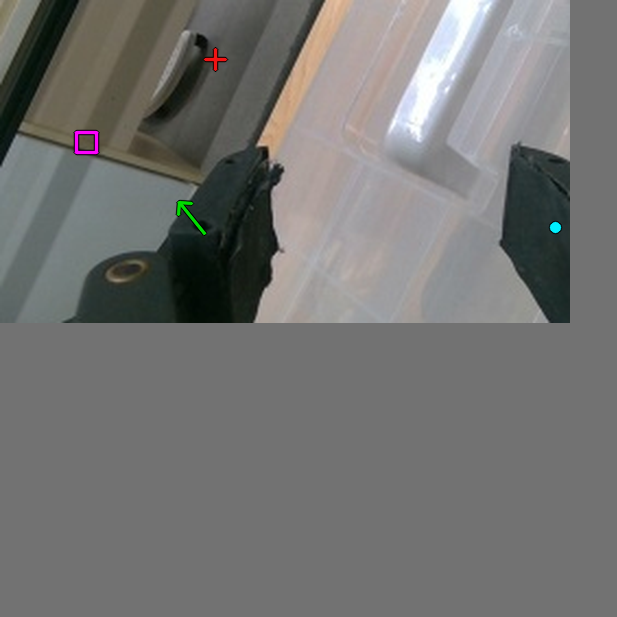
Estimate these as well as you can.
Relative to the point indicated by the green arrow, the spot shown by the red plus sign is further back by 0.33m.
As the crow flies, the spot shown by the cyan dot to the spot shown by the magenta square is 1.43m.
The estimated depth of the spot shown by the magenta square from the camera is 1.38m.
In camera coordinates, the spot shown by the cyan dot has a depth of 0.08m.
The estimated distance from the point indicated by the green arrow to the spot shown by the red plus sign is 0.62m.
